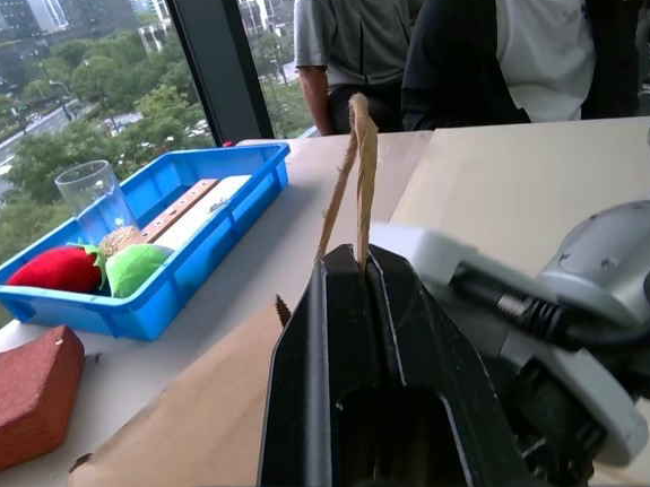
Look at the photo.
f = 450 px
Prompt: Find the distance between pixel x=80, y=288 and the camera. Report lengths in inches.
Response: 18.6 inches

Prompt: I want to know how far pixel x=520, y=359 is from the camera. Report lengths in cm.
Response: 14.5 centimetres

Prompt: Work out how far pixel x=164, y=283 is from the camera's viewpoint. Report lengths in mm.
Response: 425 millimetres

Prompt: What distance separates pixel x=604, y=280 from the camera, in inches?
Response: 6.0 inches

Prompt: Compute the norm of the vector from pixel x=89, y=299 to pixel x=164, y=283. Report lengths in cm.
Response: 6.6 centimetres

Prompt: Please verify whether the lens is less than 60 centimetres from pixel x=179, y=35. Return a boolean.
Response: False

